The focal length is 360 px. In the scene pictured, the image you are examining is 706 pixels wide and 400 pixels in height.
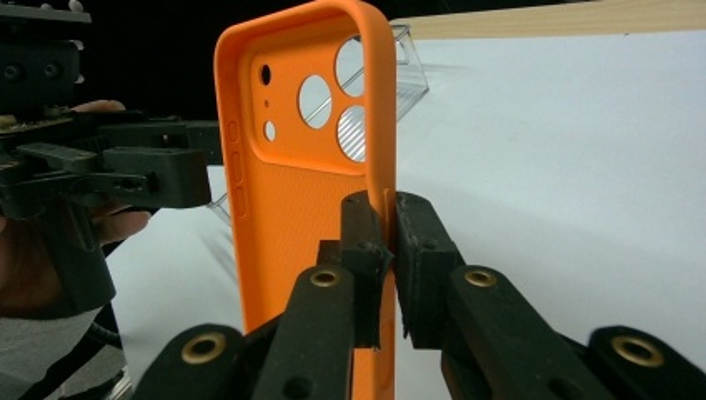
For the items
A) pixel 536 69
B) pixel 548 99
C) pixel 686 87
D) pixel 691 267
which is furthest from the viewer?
pixel 536 69

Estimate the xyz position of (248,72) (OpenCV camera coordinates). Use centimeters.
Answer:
(-3.4, -4.2, 12.0)

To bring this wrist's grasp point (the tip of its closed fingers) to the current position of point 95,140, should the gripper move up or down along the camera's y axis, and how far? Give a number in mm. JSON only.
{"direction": "up", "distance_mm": 37}

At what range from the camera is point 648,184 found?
0.217m

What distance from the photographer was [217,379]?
46 mm

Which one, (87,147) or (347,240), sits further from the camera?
(87,147)

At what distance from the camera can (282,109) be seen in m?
0.113

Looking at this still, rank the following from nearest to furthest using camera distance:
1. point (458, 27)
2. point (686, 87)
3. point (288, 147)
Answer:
point (288, 147)
point (686, 87)
point (458, 27)

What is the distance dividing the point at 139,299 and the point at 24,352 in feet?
0.594

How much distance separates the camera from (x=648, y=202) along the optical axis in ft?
0.688

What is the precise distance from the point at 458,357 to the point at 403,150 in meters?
0.290

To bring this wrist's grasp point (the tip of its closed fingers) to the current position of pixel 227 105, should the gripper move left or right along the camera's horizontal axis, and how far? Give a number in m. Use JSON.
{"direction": "left", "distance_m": 0.051}

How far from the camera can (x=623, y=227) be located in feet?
0.679

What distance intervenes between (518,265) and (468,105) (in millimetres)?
180

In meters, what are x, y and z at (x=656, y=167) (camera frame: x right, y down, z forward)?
(0.187, -0.020, 0.221)

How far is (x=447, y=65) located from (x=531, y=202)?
22.7 centimetres

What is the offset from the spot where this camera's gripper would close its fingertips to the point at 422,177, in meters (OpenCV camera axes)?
(0.051, -0.025, 0.199)

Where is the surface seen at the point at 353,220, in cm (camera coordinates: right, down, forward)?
(0.0, 0.5, 7.7)

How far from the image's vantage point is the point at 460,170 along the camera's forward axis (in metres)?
0.295

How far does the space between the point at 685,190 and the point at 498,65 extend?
212 millimetres

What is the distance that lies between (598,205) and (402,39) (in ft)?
0.775

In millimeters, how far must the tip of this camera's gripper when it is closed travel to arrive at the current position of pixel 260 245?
52

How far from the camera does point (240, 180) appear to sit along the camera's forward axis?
13.0cm

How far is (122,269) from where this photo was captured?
44.3 cm

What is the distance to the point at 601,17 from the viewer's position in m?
0.372

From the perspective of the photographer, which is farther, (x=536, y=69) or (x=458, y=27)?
(x=458, y=27)

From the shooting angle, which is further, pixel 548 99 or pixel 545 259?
pixel 548 99
